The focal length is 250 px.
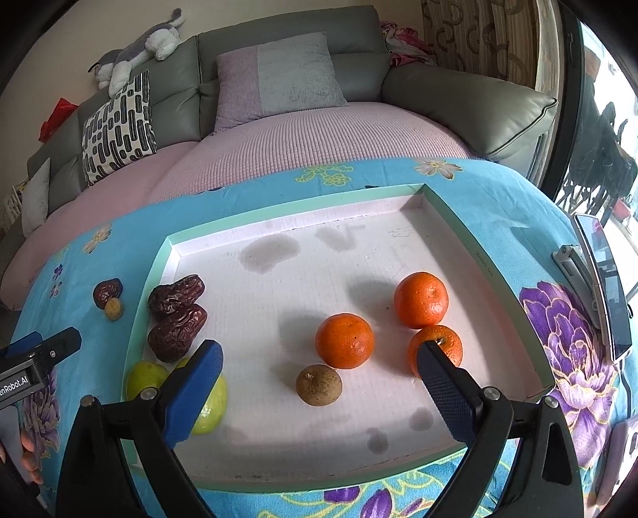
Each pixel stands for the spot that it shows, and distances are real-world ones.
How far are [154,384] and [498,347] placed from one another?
239 mm

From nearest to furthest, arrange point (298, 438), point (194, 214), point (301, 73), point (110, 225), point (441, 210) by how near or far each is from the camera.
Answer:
1. point (298, 438)
2. point (441, 210)
3. point (194, 214)
4. point (110, 225)
5. point (301, 73)

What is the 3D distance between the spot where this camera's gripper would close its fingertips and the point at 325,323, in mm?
17

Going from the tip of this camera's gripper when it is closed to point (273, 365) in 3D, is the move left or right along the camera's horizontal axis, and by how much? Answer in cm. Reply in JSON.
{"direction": "left", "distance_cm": 3.1}

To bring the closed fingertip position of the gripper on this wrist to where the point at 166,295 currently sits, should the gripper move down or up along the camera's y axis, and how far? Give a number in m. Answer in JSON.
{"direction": "up", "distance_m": 0.019}

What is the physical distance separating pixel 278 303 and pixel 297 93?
2.104 feet

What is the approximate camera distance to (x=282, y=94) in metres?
0.547

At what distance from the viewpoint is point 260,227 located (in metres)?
0.240

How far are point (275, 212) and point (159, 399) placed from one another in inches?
7.84

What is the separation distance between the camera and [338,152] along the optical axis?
0.379 m

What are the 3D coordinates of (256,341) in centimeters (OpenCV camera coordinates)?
(-4.4, 4.9, 16.9)

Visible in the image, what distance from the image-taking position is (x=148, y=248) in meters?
0.266

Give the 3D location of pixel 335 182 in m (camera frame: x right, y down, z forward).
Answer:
(0.022, -0.118, 0.298)

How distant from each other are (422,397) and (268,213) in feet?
0.671

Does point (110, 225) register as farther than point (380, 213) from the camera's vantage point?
Yes

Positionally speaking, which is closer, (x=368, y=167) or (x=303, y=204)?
(x=303, y=204)

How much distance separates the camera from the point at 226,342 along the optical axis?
170 millimetres

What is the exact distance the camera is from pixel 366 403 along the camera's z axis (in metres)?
0.132

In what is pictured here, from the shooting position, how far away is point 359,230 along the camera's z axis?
0.763ft

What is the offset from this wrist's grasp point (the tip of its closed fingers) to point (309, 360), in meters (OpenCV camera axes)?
(-0.007, 0.021, 0.026)

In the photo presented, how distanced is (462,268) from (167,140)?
101.1cm

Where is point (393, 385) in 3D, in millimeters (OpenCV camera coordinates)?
(47, 70, 137)

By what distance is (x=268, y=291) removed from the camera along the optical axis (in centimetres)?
19.7

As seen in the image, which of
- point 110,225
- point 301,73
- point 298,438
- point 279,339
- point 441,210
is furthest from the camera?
point 301,73

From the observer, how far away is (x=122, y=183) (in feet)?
1.673

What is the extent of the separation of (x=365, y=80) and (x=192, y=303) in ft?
2.959

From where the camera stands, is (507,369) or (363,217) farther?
(363,217)
